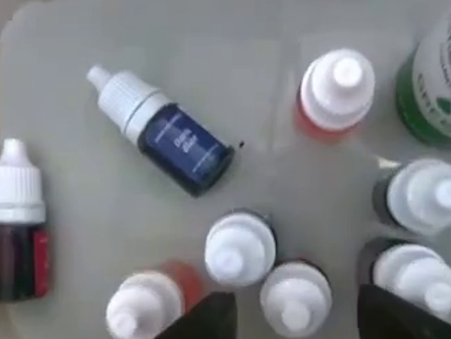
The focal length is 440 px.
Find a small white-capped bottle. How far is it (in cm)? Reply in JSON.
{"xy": [295, 293], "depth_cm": 10.4}
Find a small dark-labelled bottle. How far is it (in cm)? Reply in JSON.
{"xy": [14, 236], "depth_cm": 13.0}
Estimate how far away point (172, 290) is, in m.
0.11
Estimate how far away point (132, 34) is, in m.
0.14
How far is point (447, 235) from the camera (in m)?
0.14
